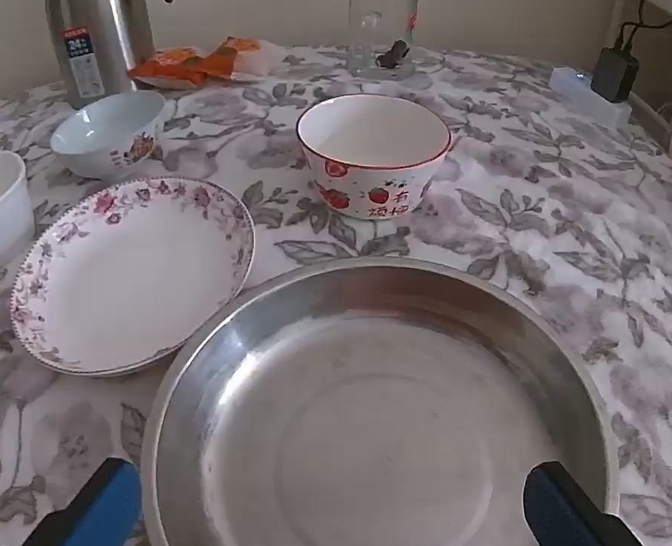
In camera coordinates, the spot at (219, 163) has a depth of 40 centimeters.
From where the picture was taken, the spot at (419, 220) is about 35 centimeters away.
The depth of the spot at (645, 57) is 62 centimeters.
The depth of the spot at (160, 378) is 26 centimeters.
